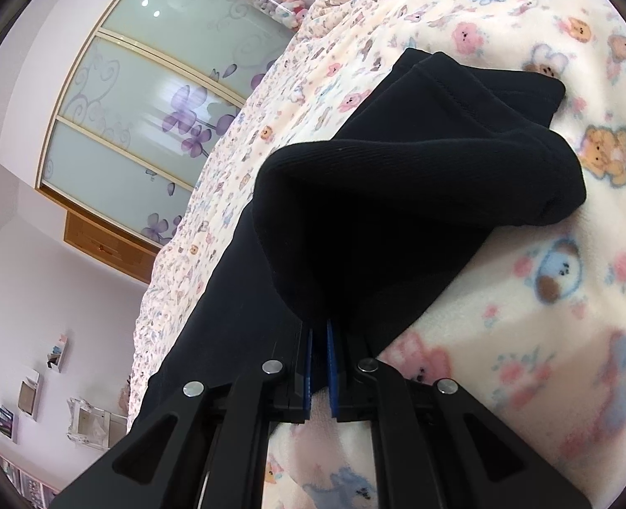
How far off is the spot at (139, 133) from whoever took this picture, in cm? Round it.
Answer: 160 centimetres.
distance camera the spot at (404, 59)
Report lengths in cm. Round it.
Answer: 14 centimetres.
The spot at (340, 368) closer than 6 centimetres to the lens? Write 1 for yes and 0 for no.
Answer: 0
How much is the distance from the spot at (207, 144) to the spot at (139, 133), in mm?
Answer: 649 millimetres.
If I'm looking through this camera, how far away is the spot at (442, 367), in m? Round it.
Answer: 0.08 metres.
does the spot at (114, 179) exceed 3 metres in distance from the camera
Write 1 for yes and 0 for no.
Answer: 0
